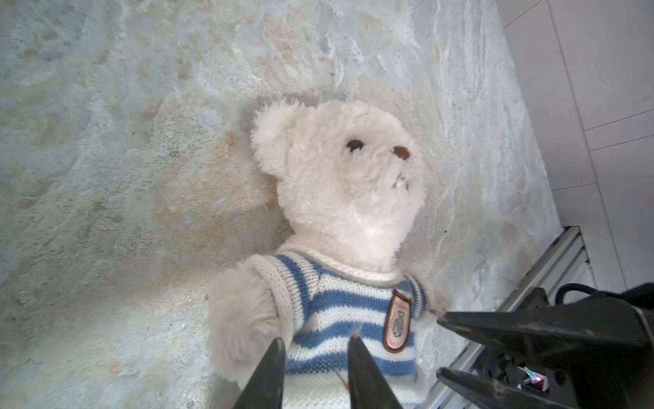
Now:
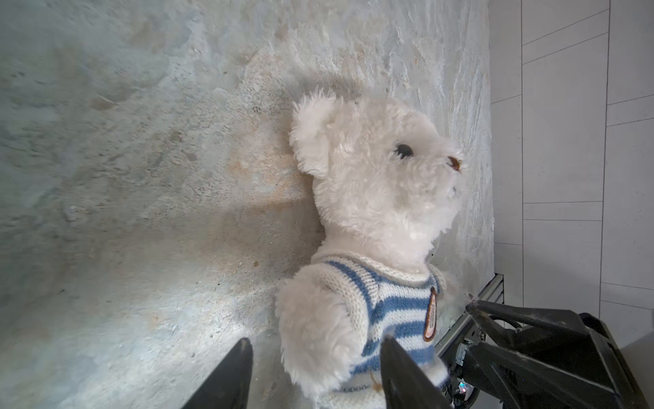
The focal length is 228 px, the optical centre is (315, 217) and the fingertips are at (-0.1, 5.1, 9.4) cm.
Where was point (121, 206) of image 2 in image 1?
[62, 280]
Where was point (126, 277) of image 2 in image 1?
[80, 338]
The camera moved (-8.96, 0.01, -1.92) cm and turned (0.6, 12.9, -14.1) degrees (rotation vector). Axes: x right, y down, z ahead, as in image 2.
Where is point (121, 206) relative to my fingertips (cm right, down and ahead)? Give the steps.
Match in image 1: (62, 280)
Lens distortion: small
Corrected for the turn = (62, 280) rotated by (-0.6, -12.9, 14.1) degrees = (-108, 211)
Disparity in x = -108 - 121 = -229 px
Pixels from centre = -108 - 315 = -423 px
Depth = (focal length × move right - pixels from centre × move ahead) / disparity = (228 × (-8.96) - (-423) × (-1.92)) / (-229) = (-2042.88 - 812.16) / (-229) = -2855.04 / (-229) = 12.5 cm
Right of the camera = (x - centre x) × depth / focal length = (121 - 315) × 12.5 / 228 = -10.6 cm
Down from the camera = (y - centre y) × depth / focal length = (206 - 217) × 12.5 / 228 = -0.6 cm
Offset = (right, down, depth) - fingertips = (-10.6, -0.6, 12.5) - (-0.1, 5.1, 9.4) = (-10.5, -5.7, 3.1) cm
If I closed now, would that point be between the fingertips? no
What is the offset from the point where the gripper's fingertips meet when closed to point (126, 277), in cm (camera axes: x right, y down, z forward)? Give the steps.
Match in image 1: (80, 338)
Lens distortion: small
Corrected for the turn = (80, 338) rotated by (-0.6, -12.9, 14.1) degrees = (-99, 294)
Disparity in x = -99 - 126 = -225 px
Pixels from centre = -99 - 315 = -414 px
Depth = (focal length × move right - pixels from centre × move ahead) / disparity = (228 × (-8.96) - (-414) × (-1.92)) / (-225) = (-2042.88 - 794.88) / (-225) = -2837.76 / (-225) = 12.6 cm
Right of the camera ≈ -10.4 cm
Down from the camera ≈ 3.1 cm
Offset = (right, down, depth) - fingertips = (-10.4, 3.1, 12.6) - (-0.1, 5.1, 9.4) = (-10.3, -2.0, 3.2) cm
If I closed now, would that point be between the fingertips? no
